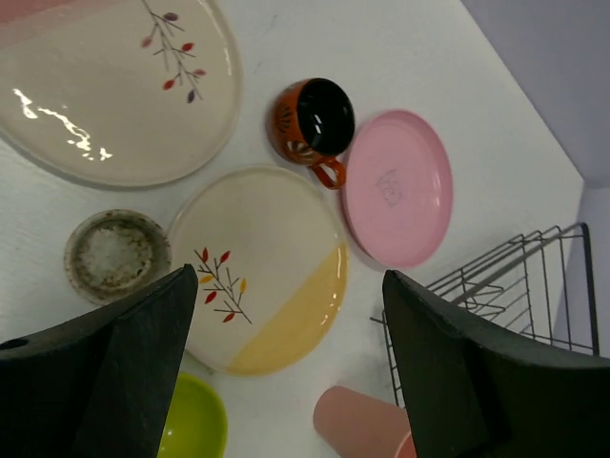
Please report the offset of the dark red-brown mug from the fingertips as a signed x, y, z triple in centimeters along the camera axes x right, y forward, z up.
(1.3, 23.8, 13.0)
